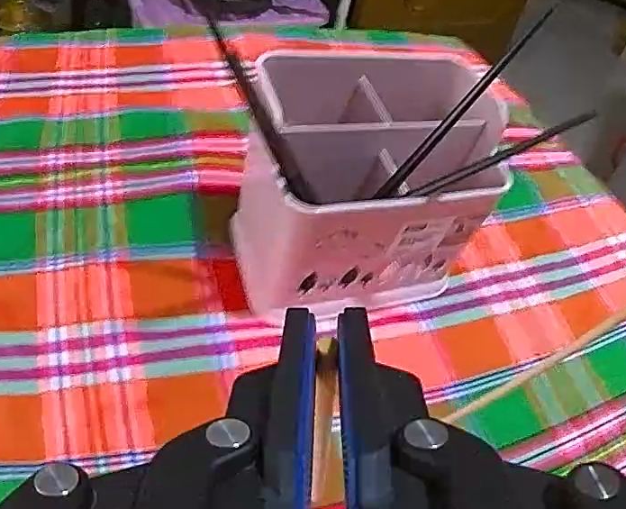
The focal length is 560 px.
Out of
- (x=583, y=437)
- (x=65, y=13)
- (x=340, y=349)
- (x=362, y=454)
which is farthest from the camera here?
(x=65, y=13)

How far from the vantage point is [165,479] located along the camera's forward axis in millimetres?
73

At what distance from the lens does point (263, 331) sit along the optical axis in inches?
13.74

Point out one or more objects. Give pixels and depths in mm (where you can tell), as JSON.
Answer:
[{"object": "pink divided utensil caddy", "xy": [363, 263], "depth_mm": 338}, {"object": "wooden chopstick", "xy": [326, 360]}]

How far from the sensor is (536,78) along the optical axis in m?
2.184

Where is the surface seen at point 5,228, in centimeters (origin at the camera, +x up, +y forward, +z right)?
(1.2, 34.3, -21.4)

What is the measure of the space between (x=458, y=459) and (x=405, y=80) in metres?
0.308

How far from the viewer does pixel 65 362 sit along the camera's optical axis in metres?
0.302

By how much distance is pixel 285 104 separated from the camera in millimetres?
330

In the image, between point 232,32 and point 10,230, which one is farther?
point 232,32

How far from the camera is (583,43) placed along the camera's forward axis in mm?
2629

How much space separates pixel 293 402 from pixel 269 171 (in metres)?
0.219

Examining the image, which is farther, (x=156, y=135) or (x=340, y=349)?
(x=156, y=135)

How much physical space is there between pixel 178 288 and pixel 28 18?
1.323 metres

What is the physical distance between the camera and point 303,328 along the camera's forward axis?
0.113 m

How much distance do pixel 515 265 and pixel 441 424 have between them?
37.4 cm

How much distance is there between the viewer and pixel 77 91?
1.534 ft

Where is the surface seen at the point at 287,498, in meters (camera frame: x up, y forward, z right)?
(-0.036, 0.076, -0.004)
